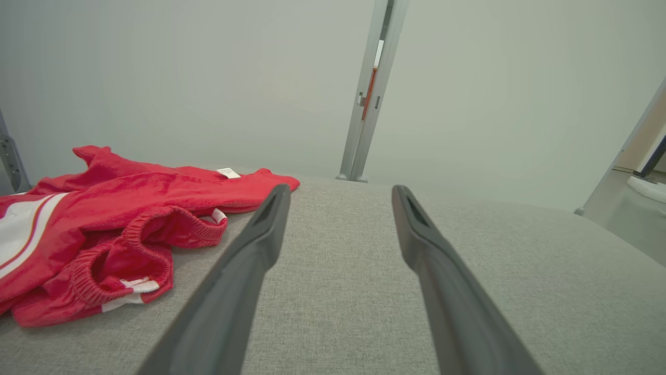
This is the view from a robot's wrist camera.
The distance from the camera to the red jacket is 0.217 m.
